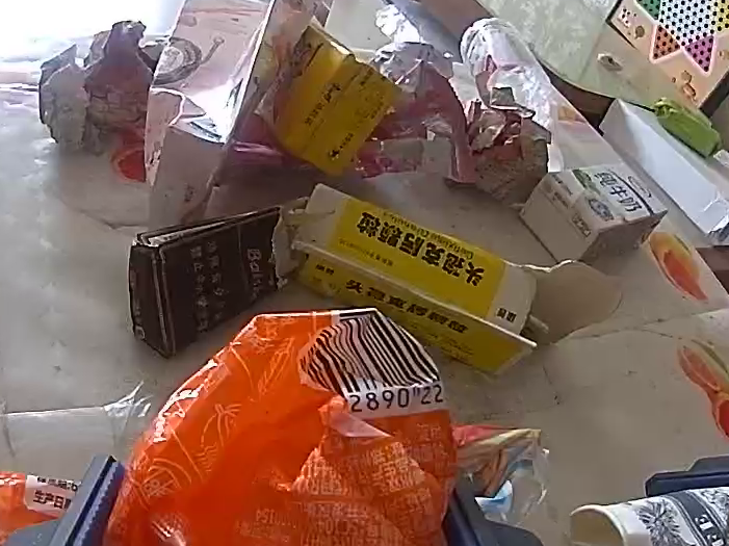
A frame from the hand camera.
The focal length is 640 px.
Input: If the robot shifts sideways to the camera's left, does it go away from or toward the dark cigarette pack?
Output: toward
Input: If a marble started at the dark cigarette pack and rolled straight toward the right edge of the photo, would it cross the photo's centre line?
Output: yes
